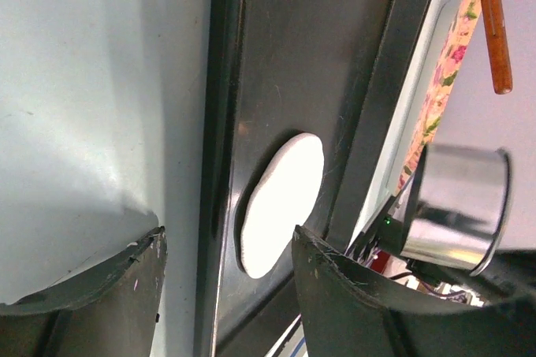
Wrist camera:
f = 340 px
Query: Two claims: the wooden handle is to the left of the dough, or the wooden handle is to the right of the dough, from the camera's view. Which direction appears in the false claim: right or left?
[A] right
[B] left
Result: [B]
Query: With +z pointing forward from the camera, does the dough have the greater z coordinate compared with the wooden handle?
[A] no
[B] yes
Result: [A]
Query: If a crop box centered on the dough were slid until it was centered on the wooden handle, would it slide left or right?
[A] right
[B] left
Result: [A]
